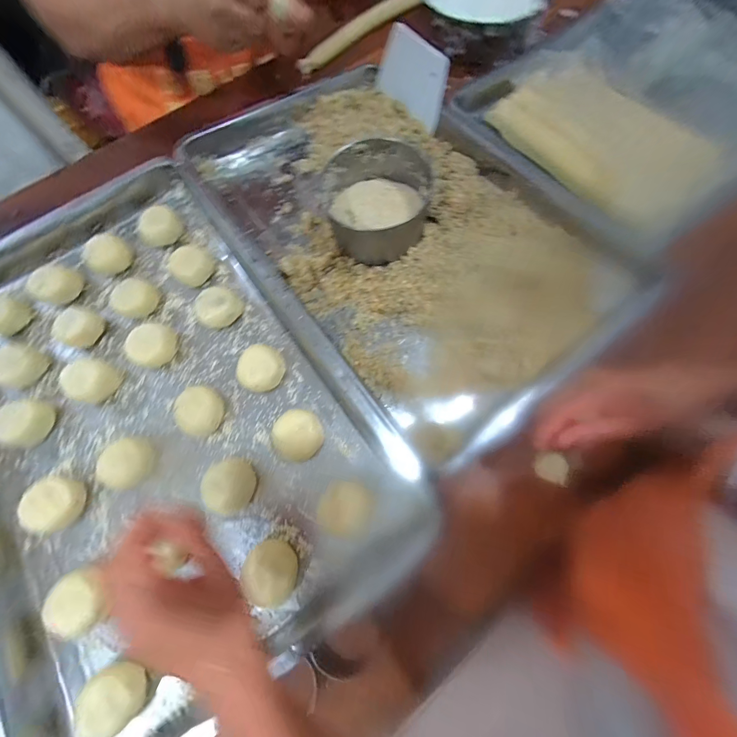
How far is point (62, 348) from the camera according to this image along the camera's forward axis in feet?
1.322

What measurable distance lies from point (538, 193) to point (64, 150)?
1819 mm

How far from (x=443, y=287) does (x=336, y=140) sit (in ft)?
1.071

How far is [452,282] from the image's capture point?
0.387 m

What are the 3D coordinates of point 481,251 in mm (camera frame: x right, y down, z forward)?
(142, -147, 397)

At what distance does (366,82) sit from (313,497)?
67.7cm

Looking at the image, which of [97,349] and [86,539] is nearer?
[86,539]

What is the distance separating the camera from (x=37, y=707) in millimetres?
265

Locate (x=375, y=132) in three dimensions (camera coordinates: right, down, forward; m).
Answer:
(0.012, -0.390, 0.520)

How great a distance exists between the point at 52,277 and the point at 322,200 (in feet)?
1.207

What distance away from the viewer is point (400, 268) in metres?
0.423

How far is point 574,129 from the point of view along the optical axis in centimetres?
47.0

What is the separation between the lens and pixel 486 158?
1.564ft

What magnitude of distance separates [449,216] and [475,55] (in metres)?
0.386

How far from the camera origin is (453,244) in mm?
404

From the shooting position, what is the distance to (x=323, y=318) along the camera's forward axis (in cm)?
42.2

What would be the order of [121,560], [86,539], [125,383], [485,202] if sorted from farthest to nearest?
1. [485,202]
2. [125,383]
3. [86,539]
4. [121,560]

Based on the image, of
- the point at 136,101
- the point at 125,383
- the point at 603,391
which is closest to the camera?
the point at 603,391

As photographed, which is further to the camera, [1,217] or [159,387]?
[1,217]

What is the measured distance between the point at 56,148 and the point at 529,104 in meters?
1.767

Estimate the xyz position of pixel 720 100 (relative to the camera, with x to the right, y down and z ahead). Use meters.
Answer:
(0.571, -0.435, 0.511)

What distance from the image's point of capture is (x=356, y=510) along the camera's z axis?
1.002 ft

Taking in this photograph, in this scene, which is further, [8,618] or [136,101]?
[136,101]
